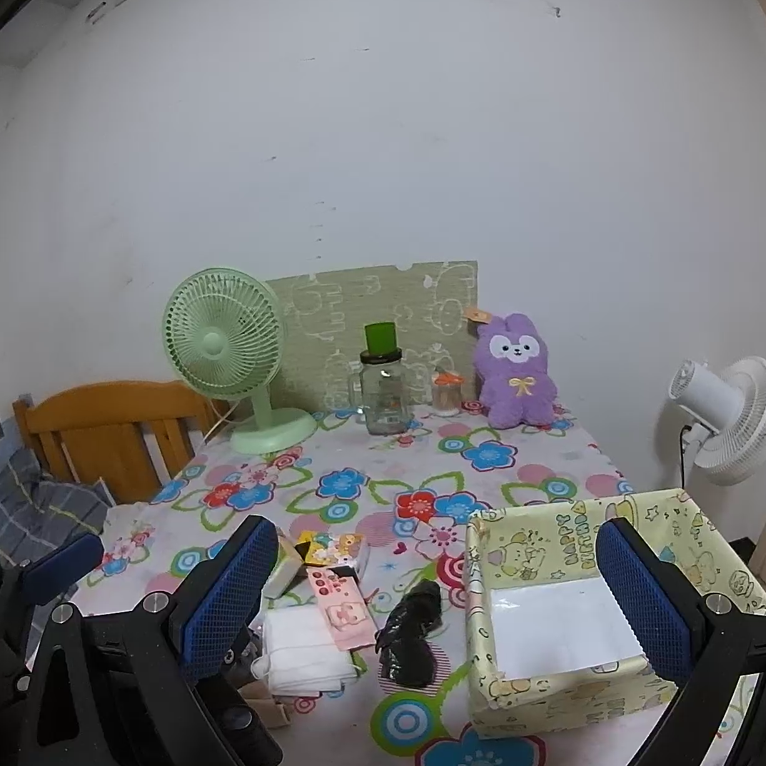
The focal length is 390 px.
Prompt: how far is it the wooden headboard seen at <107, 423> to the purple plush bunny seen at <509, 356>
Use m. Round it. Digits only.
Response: 1.00

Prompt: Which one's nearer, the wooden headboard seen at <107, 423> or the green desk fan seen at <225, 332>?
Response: green desk fan

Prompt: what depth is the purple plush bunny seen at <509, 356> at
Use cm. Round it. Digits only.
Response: 65

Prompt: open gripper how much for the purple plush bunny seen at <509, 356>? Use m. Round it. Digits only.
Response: 0.12

